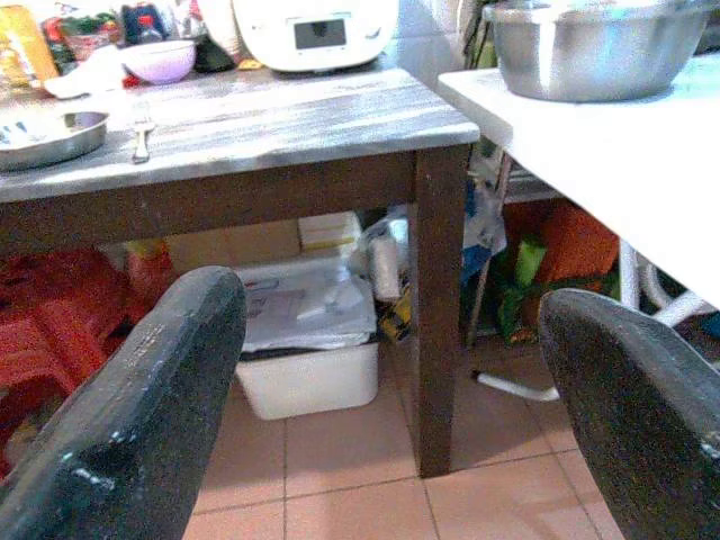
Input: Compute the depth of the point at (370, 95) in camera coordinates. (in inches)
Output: 25.5 in.
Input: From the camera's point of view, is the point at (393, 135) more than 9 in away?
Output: Yes.
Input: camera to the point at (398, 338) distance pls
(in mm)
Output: 1106 mm.
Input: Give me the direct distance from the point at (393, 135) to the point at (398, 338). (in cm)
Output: 69.5 cm.
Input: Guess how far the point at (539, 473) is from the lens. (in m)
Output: 0.895 m.
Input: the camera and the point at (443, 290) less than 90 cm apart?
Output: Yes.
